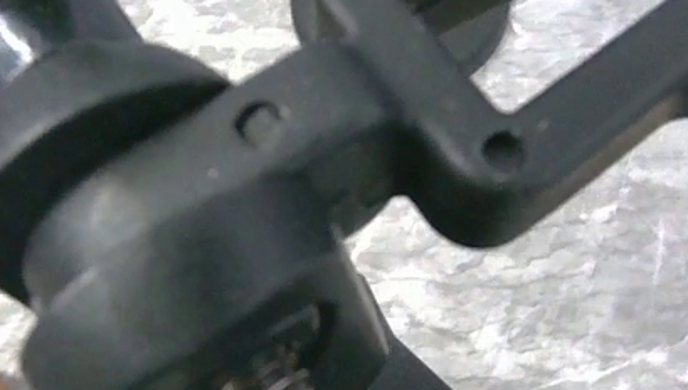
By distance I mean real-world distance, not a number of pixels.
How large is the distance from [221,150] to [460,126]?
1.03 inches

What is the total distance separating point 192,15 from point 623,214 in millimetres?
236

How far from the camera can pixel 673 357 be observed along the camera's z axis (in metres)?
0.310

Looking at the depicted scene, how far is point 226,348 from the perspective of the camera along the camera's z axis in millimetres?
64

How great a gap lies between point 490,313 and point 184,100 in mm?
269

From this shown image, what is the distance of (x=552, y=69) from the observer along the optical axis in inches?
13.99

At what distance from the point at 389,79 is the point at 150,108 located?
1.03 inches

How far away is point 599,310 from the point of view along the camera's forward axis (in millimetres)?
319

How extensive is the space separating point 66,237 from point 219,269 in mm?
16

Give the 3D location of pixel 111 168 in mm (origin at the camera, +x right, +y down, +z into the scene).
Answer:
(-22, -3, 70)

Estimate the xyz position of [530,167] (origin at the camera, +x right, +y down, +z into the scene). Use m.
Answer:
(0.020, -0.003, 0.078)

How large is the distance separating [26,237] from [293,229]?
2.8 cm

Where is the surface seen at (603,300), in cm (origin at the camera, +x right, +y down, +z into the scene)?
(11.3, 4.6, 32.0)

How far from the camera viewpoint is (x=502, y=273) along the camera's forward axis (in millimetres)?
327

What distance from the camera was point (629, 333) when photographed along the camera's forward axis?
1.033 feet

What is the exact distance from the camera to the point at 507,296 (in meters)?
0.324

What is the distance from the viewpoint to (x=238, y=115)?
2.89 inches

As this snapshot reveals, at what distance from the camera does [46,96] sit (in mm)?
70
